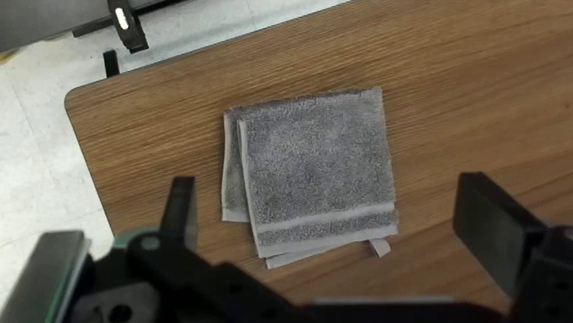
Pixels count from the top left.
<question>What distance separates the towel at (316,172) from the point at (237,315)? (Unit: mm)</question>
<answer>around 486 mm</answer>
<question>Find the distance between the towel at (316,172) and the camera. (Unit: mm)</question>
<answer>around 569 mm</answer>
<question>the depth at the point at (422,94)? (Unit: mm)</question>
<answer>around 590 mm</answer>
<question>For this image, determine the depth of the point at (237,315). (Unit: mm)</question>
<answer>around 85 mm</answer>
